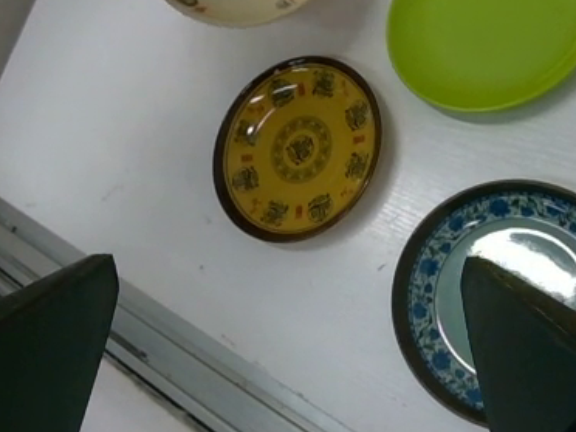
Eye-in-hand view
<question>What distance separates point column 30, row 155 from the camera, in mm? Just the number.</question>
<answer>666</answer>
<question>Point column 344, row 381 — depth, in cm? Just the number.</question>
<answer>42.2</answer>
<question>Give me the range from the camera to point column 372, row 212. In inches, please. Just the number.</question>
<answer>17.2</answer>
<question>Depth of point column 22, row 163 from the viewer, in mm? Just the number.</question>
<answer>670</answer>
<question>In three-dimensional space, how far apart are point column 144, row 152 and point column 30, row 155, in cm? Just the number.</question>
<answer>17.4</answer>
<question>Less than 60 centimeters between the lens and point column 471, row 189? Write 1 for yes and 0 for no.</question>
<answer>1</answer>
